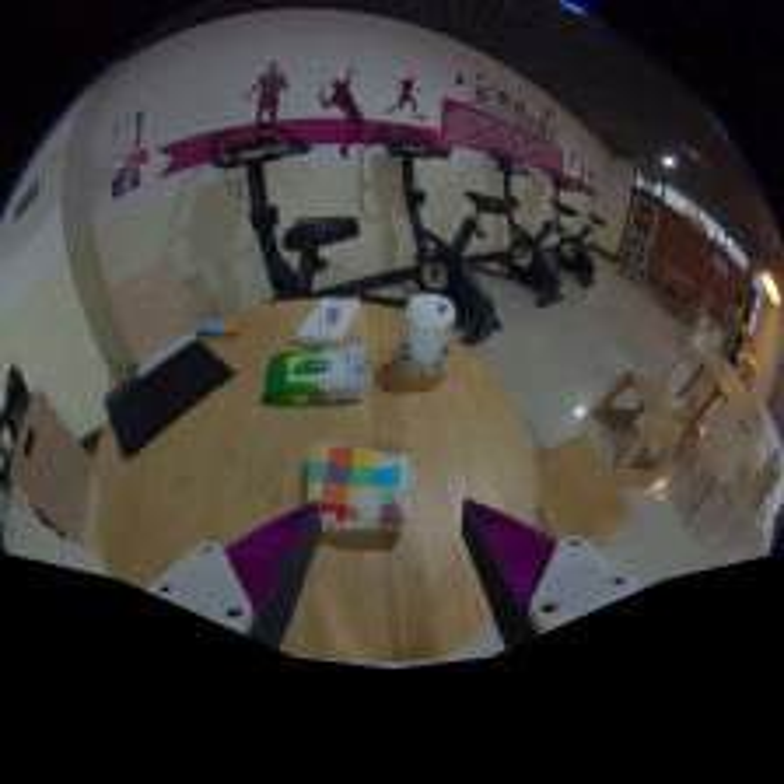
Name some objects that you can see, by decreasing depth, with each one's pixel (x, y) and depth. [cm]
black exercise bike: [526, 260], 275.5 cm
wooden stool: [579, 491], 80.5 cm
white box: [327, 323], 70.3 cm
blue and orange object: [208, 327], 69.6 cm
green wet wipes pack: [334, 372], 55.9 cm
white paper cup: [428, 316], 52.0 cm
black laptop: [141, 407], 49.4 cm
colorful checkered tissue pack: [355, 484], 38.7 cm

